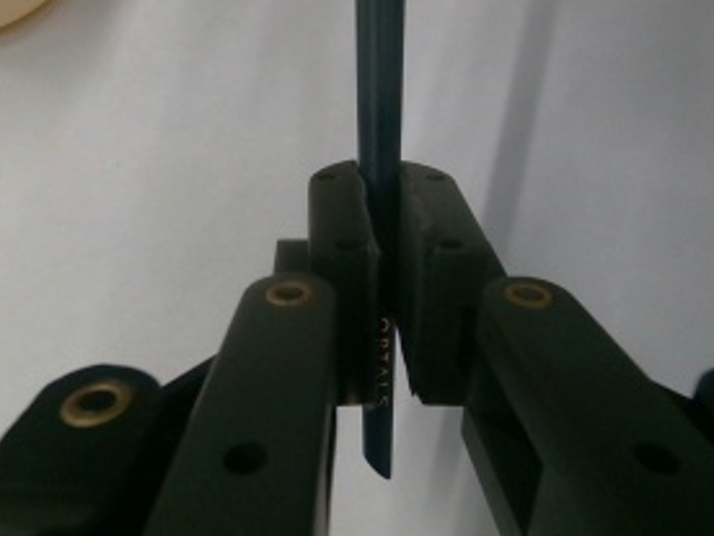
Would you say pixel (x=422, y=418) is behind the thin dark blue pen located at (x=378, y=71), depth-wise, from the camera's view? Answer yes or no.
Yes
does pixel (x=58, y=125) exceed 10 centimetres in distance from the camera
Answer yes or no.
Yes
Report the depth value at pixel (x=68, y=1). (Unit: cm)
21.2 centimetres
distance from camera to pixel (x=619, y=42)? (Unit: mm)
151 millimetres
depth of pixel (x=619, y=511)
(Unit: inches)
1.6 inches
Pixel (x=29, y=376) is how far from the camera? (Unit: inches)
6.6 inches
